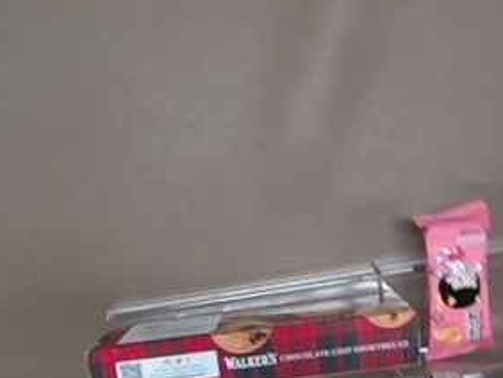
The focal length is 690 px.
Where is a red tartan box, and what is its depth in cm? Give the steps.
Pixel: (359, 332)
Endpoints: (88, 359), (415, 321)
Apparent size = sqrt((415 - 88)^2 + (359 - 321)^2) = 329 px
True size ≈ 23.6 cm
Distance = focal length * true size / apparent size = 690 * 23.6 / 329 = 49.5 cm
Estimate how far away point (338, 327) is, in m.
0.495
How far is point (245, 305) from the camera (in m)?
0.596
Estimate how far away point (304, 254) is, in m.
0.602
